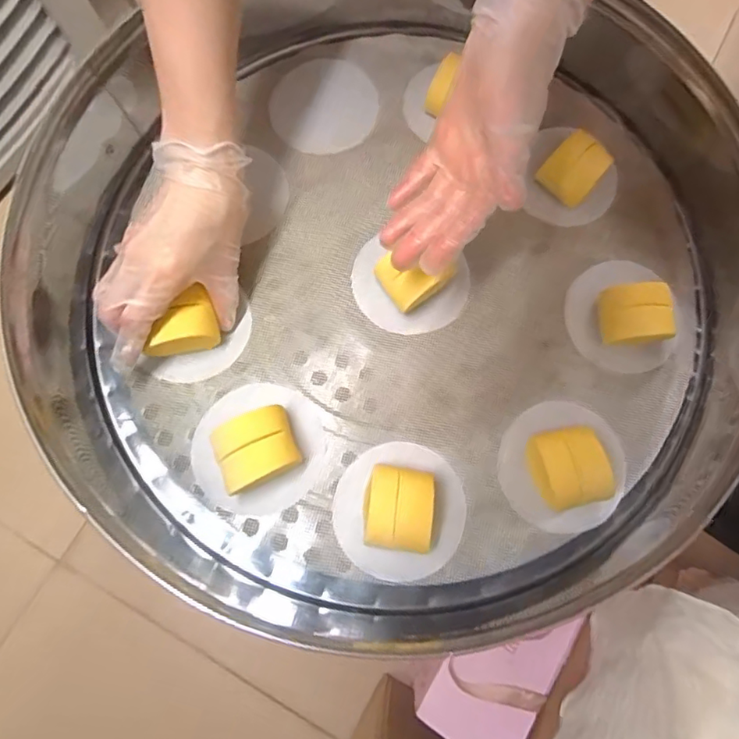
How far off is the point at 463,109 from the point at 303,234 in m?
0.181

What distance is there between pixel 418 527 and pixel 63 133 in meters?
0.363

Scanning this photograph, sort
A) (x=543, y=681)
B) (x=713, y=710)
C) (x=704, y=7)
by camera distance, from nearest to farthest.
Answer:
(x=713, y=710)
(x=543, y=681)
(x=704, y=7)

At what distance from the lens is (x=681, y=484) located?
15.40 inches

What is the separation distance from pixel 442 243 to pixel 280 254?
165 millimetres

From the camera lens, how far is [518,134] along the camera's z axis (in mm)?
287

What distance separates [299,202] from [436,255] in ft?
0.553

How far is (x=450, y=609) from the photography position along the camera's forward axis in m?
0.398

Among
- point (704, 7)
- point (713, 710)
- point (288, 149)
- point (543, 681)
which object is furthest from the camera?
point (704, 7)

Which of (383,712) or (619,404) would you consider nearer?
(619,404)

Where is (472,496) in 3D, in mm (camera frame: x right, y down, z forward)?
(78, 93, 411)

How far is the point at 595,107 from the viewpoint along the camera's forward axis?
0.480 metres

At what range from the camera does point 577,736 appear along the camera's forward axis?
1.606 feet

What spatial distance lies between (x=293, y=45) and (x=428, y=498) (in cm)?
42.5

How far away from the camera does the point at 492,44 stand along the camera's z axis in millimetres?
293

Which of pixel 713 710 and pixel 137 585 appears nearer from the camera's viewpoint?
pixel 713 710

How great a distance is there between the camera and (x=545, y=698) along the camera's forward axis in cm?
66.7

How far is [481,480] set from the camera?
41.4 cm

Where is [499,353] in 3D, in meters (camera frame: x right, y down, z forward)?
(0.104, -0.013, 0.426)

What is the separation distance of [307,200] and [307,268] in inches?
2.41

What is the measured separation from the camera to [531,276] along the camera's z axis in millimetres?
442

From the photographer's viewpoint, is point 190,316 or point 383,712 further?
point 383,712

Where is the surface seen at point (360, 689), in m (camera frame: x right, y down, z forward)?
(-0.010, 0.477, 0.871)
